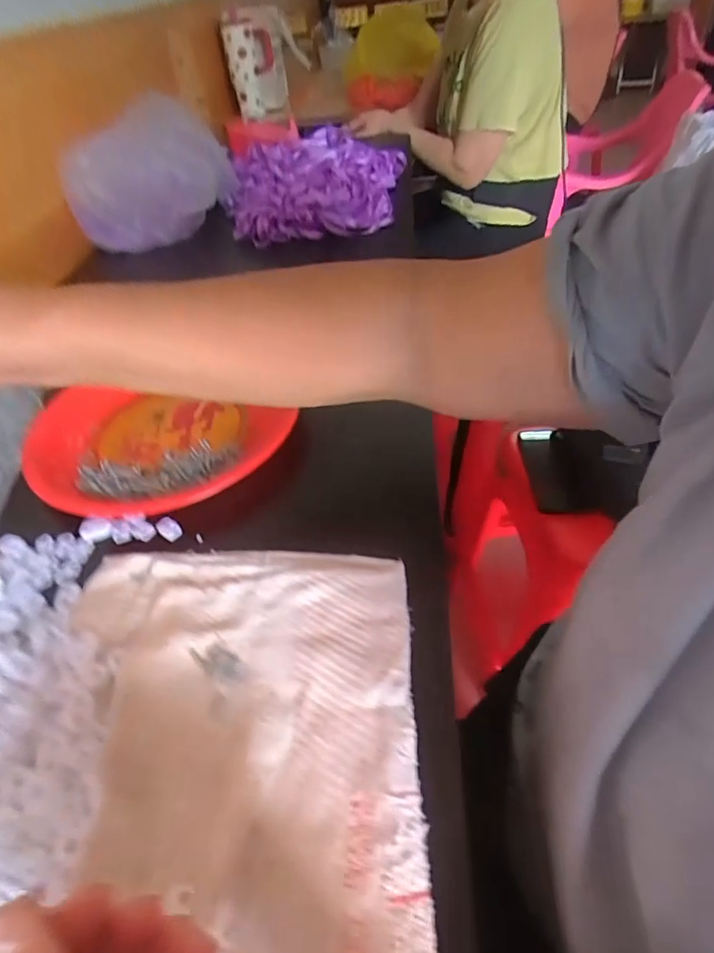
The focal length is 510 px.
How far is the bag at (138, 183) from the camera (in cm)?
72.0
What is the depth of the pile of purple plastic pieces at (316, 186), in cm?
75.5
